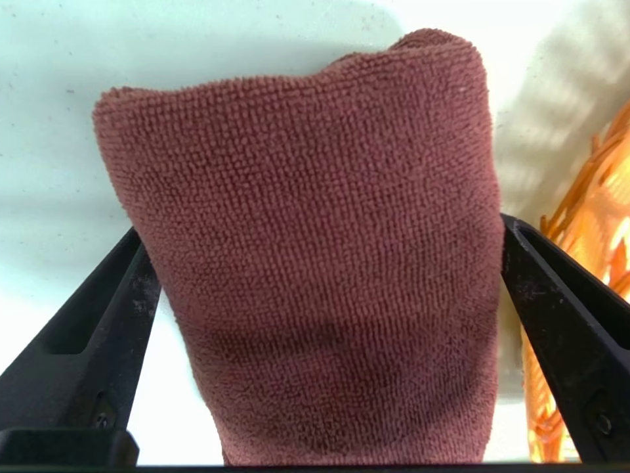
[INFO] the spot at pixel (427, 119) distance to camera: 3.1 inches
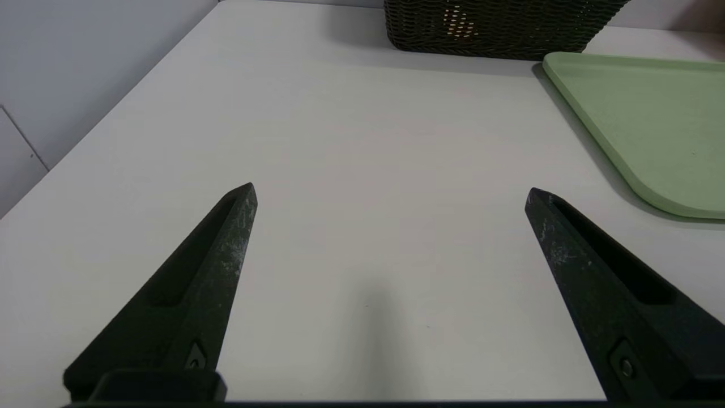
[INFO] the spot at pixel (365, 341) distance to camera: 7.1 inches
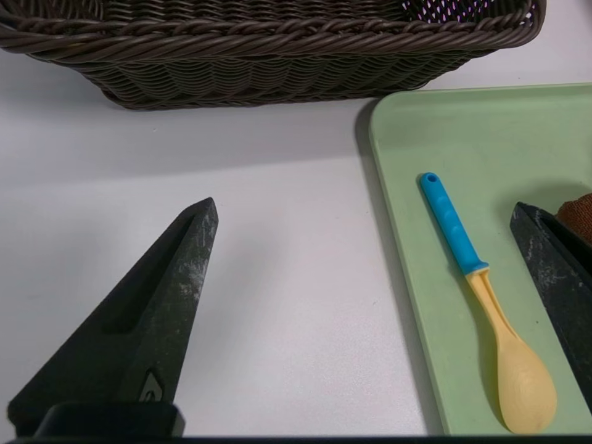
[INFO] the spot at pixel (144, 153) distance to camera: 10.8 inches
